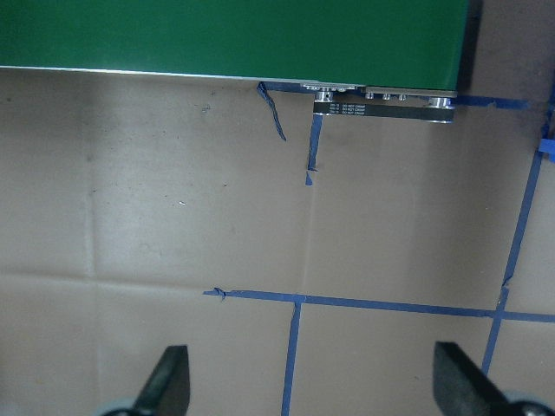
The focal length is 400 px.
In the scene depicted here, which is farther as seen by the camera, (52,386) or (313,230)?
(52,386)

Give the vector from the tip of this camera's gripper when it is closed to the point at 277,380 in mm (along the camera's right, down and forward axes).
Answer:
(-15, 160, 349)

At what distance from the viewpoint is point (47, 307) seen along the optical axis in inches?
19.36

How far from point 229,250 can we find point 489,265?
29.9 cm

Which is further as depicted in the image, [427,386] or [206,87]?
[427,386]

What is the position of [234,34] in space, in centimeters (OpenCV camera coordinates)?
(-3.8, -14.7, 34.0)

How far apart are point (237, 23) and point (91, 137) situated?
210mm

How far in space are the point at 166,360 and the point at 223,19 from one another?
292 millimetres

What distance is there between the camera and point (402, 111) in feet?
1.190

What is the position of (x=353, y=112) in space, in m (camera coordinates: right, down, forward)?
(0.069, -0.090, 0.377)

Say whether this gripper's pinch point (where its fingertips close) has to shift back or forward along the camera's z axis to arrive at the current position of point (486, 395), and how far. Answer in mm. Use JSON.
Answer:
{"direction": "back", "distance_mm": 50}

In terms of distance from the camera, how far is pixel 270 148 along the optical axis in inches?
17.11

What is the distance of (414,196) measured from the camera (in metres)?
0.444

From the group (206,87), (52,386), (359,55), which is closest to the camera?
(359,55)

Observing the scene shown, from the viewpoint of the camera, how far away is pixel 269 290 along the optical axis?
47.8 centimetres

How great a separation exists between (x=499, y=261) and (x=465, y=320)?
0.266 feet

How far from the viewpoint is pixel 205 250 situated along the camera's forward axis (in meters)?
0.467

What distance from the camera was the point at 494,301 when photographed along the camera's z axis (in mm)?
473

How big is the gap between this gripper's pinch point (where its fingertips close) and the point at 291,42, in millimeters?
267

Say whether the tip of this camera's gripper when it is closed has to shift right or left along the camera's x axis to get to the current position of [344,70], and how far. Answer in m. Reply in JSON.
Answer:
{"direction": "right", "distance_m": 0.044}

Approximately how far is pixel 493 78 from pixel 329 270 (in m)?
0.266

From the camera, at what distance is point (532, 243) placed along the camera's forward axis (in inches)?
17.85

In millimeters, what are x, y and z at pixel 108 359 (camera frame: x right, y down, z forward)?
(-215, 191, 509)

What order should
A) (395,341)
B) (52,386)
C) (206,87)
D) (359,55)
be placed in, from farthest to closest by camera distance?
1. (52,386)
2. (395,341)
3. (206,87)
4. (359,55)

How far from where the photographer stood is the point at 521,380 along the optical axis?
0.500m

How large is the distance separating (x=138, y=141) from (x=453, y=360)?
0.390 meters

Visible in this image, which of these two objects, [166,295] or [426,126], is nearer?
[426,126]
